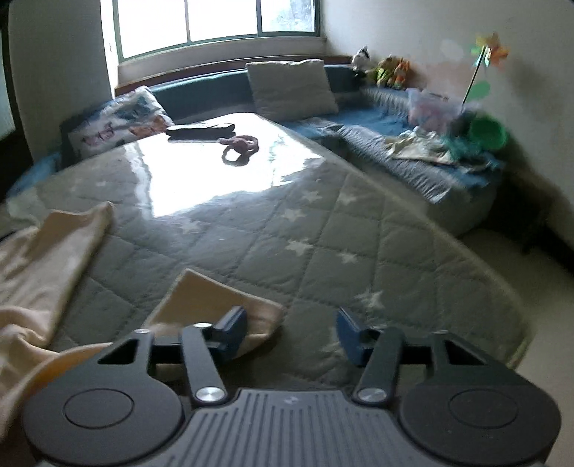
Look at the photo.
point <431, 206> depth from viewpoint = 103 cm
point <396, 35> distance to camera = 163 cm
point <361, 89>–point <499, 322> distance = 226 cm
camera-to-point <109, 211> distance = 27 cm
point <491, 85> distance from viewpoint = 108 cm
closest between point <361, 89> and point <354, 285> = Point <354, 285>
